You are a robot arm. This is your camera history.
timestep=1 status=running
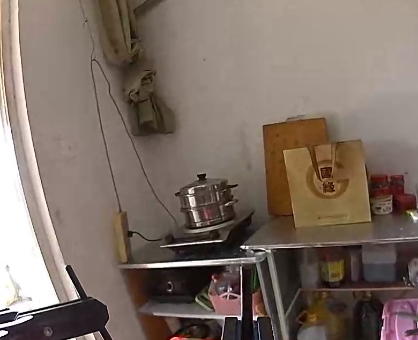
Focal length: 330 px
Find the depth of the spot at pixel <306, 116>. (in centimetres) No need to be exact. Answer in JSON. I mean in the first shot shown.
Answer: {"value_cm": 150}
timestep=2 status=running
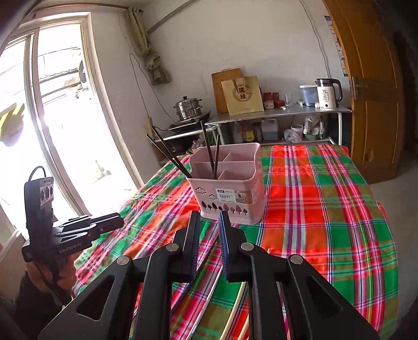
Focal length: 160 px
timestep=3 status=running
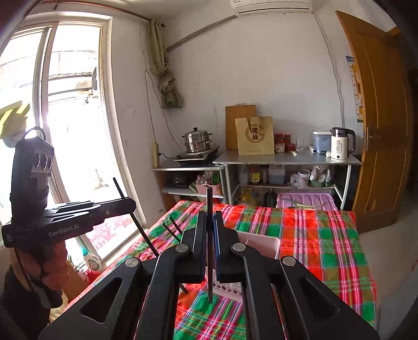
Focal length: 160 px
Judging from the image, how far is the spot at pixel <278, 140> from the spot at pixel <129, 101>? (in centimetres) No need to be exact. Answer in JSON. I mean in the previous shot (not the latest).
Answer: {"value_cm": 150}
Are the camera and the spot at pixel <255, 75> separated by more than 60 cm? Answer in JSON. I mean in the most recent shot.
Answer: {"value": true}
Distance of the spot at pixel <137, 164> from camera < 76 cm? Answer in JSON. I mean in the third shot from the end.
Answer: {"value": false}
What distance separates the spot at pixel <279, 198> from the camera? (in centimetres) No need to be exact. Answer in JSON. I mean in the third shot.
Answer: {"value_cm": 136}
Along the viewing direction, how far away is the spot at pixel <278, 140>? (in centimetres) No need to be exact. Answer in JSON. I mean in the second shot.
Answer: {"value_cm": 143}
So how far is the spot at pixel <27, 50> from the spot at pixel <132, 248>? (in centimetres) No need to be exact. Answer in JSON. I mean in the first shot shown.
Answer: {"value_cm": 109}
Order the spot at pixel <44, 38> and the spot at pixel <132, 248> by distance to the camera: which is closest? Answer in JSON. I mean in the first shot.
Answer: {"value": "spot at pixel <44, 38>"}
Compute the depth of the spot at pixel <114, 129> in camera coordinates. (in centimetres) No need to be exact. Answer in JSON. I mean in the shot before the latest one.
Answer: {"value_cm": 127}
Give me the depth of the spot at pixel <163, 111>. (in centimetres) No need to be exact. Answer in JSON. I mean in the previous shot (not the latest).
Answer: {"value_cm": 172}
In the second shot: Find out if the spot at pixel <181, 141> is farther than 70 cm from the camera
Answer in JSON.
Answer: {"value": true}
